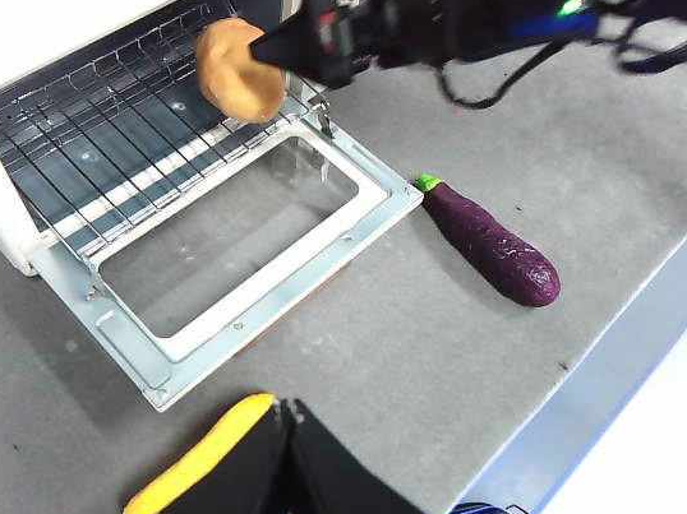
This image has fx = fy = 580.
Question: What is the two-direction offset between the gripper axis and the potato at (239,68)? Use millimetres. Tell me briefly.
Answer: Adjust 38mm left and 83mm up.

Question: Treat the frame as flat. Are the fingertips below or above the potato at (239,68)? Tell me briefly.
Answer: In the frame, the fingertips are below the potato at (239,68).

